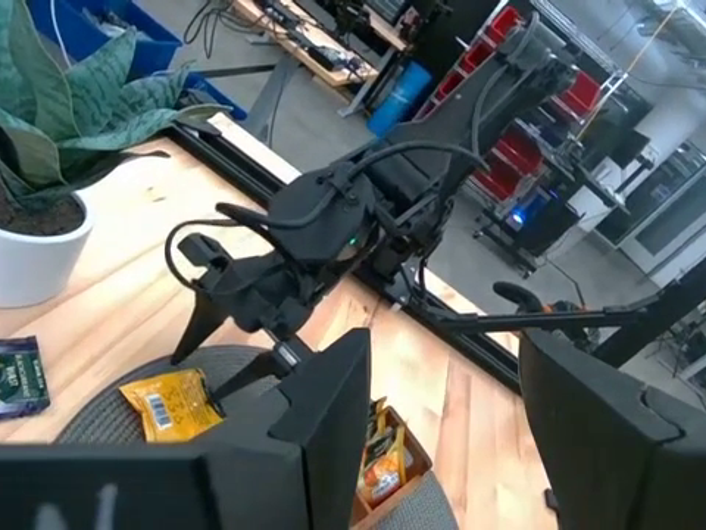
required lateral move for the yellow sachet at 166,396	Left.
the yellow sachet at 166,396 forward separation from the fingertips along the tool axis	23.1 centimeters.
